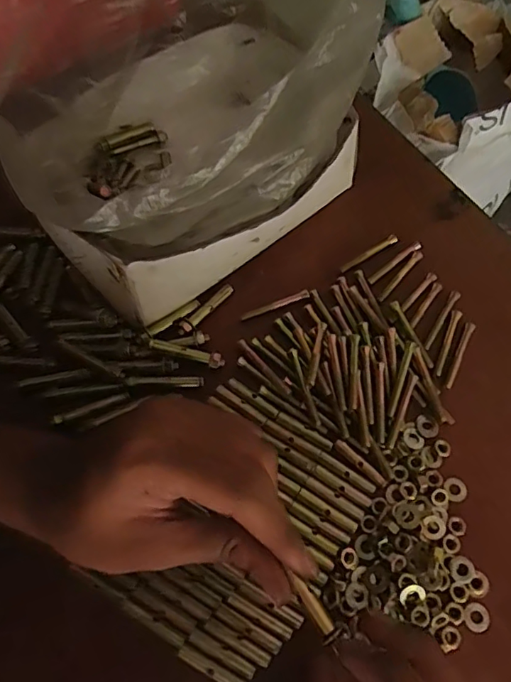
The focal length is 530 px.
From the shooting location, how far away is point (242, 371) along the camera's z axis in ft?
1.09

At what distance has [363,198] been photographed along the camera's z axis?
0.40 metres

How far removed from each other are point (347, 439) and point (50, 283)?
21.4 centimetres

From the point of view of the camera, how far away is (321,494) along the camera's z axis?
30.1 centimetres

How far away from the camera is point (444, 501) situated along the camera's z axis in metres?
0.30

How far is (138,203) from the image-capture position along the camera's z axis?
239mm

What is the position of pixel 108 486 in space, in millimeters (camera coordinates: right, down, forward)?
(-62, 62, 225)

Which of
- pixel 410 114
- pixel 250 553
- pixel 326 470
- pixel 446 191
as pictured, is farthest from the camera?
pixel 410 114

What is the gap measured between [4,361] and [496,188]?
584 millimetres

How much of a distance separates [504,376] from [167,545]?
232 millimetres

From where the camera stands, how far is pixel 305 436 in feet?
1.03

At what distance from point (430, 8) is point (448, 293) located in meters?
0.43

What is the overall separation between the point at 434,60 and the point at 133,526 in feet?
1.90

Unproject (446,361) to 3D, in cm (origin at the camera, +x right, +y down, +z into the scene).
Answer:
(12.2, 1.3, 33.9)

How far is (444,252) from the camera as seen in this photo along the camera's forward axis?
372mm

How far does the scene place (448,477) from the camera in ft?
1.01

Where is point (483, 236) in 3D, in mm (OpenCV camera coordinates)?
(163, -75, 378)

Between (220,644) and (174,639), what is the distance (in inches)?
0.95

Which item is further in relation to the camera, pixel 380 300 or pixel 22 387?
pixel 380 300

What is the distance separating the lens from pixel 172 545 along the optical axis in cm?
23.4

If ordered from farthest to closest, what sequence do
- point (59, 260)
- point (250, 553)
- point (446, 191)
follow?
point (446, 191), point (59, 260), point (250, 553)

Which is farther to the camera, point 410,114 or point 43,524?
point 410,114

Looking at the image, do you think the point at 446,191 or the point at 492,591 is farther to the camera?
the point at 446,191
